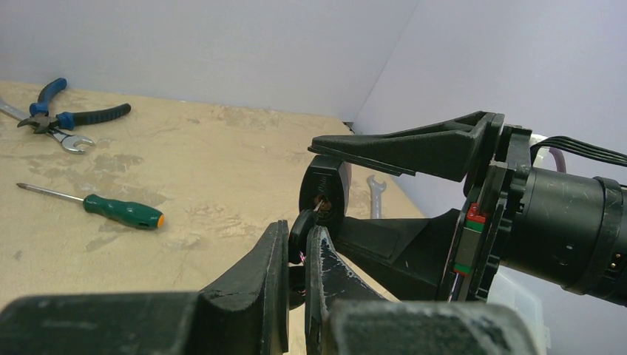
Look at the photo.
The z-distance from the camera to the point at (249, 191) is 509mm.
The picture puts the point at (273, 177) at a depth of 563mm.
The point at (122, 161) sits 449mm from the camera.
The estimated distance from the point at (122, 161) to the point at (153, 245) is 153mm.
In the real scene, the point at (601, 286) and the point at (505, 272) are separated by 499mm, point to point.
